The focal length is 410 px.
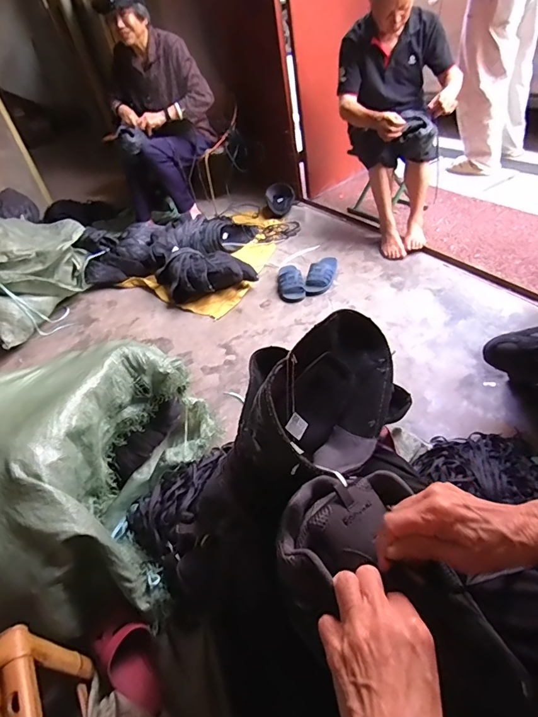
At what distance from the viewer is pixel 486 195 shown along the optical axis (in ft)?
7.547

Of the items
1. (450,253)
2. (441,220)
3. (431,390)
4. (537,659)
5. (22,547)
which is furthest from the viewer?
(441,220)

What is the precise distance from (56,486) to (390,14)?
1.889 meters

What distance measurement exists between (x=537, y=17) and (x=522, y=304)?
135.0 cm

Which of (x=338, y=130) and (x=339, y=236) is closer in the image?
(x=339, y=236)

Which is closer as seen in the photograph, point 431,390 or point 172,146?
point 431,390

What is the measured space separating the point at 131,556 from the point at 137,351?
462mm

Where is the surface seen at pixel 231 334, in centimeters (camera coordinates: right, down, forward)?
(-14.0, -9.0, 153.3)

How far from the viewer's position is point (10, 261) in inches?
67.53

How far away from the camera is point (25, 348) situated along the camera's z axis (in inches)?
66.95

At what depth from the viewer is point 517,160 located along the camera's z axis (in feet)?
7.499

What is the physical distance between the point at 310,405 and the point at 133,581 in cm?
53.9

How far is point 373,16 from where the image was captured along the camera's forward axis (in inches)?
61.82

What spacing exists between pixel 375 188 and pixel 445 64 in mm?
537

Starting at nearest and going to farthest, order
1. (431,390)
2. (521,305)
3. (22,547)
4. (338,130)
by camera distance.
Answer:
(22,547)
(431,390)
(521,305)
(338,130)

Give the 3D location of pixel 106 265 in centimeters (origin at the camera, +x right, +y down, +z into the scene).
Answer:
(-77.1, -44.2, 195.3)

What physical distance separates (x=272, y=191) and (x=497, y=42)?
1.182m

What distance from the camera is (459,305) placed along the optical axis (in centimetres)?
141.3

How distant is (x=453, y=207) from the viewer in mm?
1992

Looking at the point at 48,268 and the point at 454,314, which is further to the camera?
the point at 48,268

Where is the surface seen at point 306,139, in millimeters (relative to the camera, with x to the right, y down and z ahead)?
(210, -1227, 2303)

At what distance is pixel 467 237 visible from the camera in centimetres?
179.3

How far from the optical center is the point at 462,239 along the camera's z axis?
178.6 cm
